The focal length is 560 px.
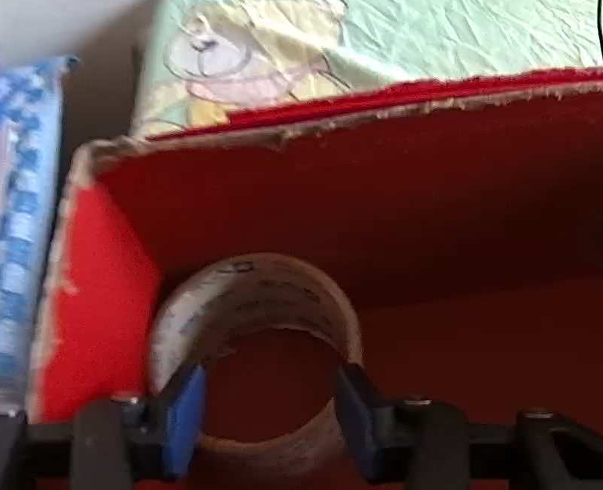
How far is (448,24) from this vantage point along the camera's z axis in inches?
16.37

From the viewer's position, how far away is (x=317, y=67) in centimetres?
39.8

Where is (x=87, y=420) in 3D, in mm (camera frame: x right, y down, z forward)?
(-37, 31, 89)

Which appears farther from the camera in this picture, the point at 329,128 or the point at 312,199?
the point at 312,199

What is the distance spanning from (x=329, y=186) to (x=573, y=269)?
0.469ft

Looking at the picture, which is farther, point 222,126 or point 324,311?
point 324,311

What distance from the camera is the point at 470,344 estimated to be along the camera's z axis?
25.7 cm

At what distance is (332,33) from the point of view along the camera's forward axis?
426mm

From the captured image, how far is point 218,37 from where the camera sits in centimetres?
44.5

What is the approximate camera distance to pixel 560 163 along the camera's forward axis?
0.633 feet

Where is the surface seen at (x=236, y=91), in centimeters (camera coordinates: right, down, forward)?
(-4.7, -11.2, 39.5)

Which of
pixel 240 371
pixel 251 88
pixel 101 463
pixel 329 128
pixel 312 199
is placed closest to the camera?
pixel 101 463

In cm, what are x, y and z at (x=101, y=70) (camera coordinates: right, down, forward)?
(-23.4, -20.7, 60.7)

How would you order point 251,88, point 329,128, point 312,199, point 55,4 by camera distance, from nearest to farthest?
point 329,128 → point 312,199 → point 251,88 → point 55,4

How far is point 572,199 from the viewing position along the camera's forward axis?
210 mm

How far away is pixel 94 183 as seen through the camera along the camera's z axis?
0.18m

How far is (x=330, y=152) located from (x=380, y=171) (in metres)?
0.02

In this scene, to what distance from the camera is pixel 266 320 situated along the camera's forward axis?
26.6cm

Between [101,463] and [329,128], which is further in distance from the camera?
[329,128]

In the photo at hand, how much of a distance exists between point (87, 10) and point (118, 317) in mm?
484

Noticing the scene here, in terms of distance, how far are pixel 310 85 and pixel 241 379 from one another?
222 millimetres

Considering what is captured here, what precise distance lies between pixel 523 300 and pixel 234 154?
0.554 ft

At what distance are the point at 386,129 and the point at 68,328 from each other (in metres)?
0.12
